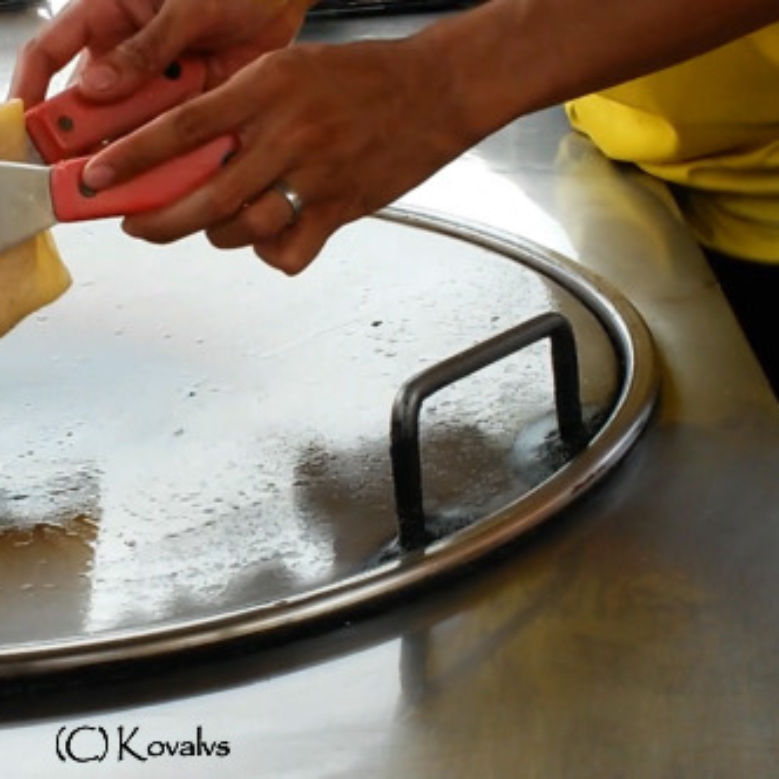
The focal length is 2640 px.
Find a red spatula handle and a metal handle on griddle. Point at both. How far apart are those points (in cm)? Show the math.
Red spatula handle: pixel (139, 186), depth: about 139.6 cm
Metal handle on griddle: pixel (461, 371), depth: about 131.6 cm
Gap in the image plane: about 18.7 cm
Depth gap = 139.6 - 131.6 = 8.0 cm
Distance = sqrt(gap in the image plane^2 + depth gap^2) = sqrt(18.7^2 + 8.0^2) = 20.3 cm
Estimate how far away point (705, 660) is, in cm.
122.8
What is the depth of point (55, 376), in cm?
152.0
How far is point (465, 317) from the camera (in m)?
1.580
